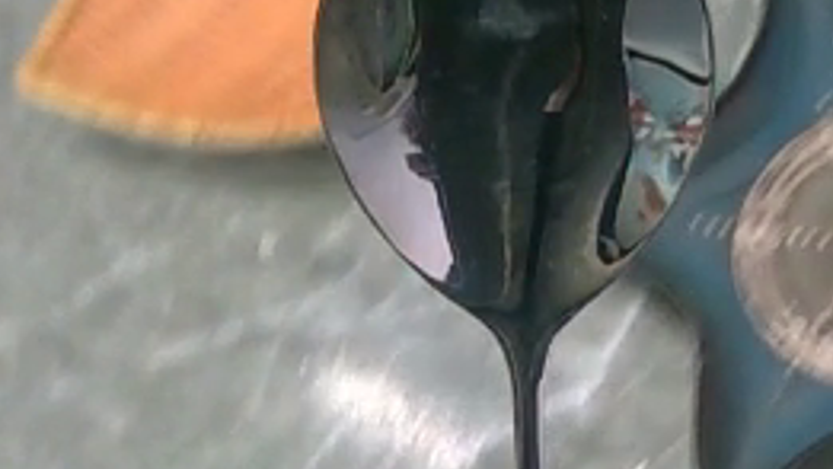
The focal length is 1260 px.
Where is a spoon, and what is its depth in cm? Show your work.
Pixel: (518, 23)
Edges: (404, 258), (705, 118)
Apparent span = sqrt((705 - 404)^2 + (258 - 118)^2) = 332 px
Actual span: about 3.3 cm
Distance = focal length * actual span / apparent span = 1260 * 3.3 / 332 = 12.5 cm
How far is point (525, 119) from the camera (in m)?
0.123
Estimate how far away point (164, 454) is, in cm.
49.1
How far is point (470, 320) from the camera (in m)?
0.482
